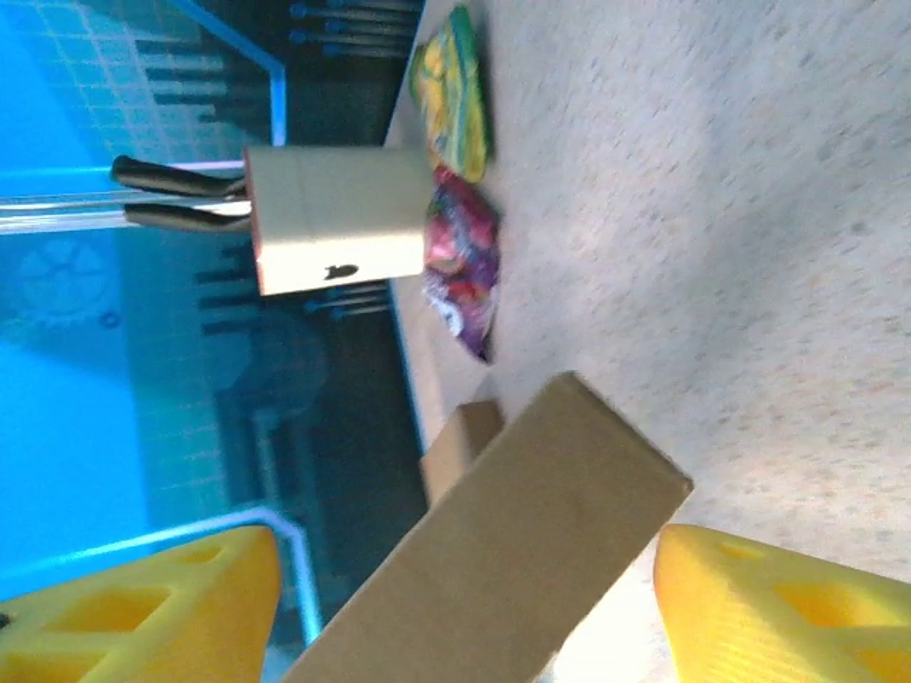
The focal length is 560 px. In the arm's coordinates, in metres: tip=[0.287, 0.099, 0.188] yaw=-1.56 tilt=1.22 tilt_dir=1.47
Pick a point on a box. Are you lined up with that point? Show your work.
Box: at (488, 584)
Where the gripper would land if it went straight down: right of the picture
Gap right in the picture ≈ -0.017 m
Gap up in the picture ≈ -0.026 m
Picture right, in the arm's axes = (cos(yaw), sin(yaw)) = (cos(-1.56), sin(-1.56)) = (0.011, -1.000)
Picture up, in the arm's axes = (-sin(yaw), cos(yaw)) = (1.000, 0.011)
Move = gap right * picture right + gap up * picture up = -0.017 * (0.011, -1.000) + (-0.026) * (1.000, 0.011) = (-0.026, 0.017) m
Target = tip + move = (0.287, 0.099) + (-0.026, 0.017) = (0.261, 0.116) m
Length of the move = sqrt((-0.026)^2 + 0.017^2) = 0.031 m
Lined up (within 0.02 m)? 0.031 >= 0.02, so no
